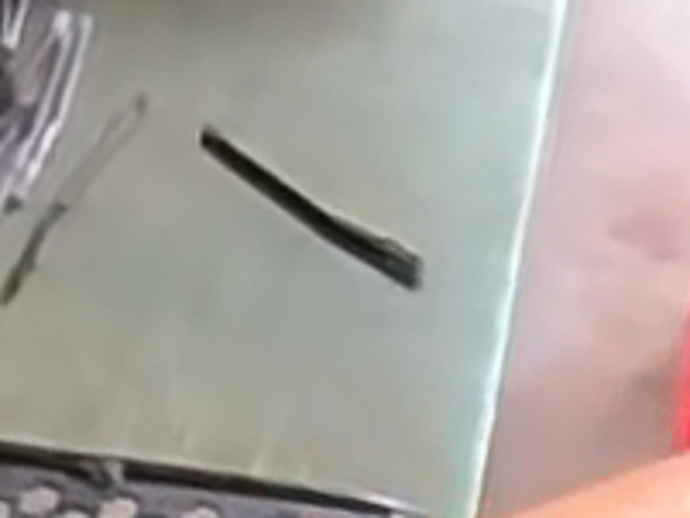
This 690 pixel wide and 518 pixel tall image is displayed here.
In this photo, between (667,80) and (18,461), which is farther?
(667,80)

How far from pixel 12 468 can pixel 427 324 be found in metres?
0.176

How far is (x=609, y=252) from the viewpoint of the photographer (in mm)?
1548

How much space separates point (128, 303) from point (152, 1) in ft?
0.483

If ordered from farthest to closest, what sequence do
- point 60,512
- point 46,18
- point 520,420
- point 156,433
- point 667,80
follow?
point 667,80 → point 520,420 → point 46,18 → point 156,433 → point 60,512

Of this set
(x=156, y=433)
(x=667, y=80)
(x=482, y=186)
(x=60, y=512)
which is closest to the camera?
(x=60, y=512)

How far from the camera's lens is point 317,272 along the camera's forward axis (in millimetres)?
627

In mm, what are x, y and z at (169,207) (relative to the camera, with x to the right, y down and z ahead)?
(-53, -16, 654)

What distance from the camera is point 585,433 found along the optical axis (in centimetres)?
147.5

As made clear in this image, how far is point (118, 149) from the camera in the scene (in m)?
0.673

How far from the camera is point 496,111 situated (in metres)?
0.691

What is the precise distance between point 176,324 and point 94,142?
8.7 centimetres

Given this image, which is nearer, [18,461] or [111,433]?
[18,461]

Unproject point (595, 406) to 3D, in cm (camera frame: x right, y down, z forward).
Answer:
(17.7, 10.5, 149.1)

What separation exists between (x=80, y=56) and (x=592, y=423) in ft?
2.754

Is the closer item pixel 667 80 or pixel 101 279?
pixel 101 279

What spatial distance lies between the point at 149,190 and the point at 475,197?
3.96 inches

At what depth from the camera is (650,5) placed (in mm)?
1796

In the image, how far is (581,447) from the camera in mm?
1465

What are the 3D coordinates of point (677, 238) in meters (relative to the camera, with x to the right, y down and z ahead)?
(0.250, -0.015, 1.573)

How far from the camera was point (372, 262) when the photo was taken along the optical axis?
631 millimetres

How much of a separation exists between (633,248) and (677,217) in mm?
50

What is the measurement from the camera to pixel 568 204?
155.5 cm
